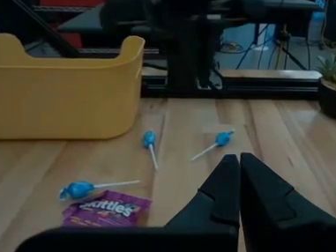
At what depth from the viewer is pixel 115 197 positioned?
1.059ft

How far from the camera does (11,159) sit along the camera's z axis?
408 mm

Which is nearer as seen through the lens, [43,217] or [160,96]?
[43,217]

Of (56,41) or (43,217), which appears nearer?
(43,217)

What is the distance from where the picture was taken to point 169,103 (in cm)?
55.1

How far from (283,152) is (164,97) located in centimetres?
26.2

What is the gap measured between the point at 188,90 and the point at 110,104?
204 millimetres

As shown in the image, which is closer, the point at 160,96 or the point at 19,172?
the point at 19,172

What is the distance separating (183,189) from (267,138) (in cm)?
17.2

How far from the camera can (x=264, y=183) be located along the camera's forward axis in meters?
0.076

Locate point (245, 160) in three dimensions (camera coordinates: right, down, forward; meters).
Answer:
(0.027, 0.012, 0.097)

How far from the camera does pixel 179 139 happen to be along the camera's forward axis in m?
0.439

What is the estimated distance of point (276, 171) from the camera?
365 mm

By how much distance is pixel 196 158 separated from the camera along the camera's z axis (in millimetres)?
397

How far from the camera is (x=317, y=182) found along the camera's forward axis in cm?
34.3

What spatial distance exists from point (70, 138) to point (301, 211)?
41.5cm

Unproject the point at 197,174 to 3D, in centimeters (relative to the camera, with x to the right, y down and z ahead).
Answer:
(3.9, 6.2, 36.7)
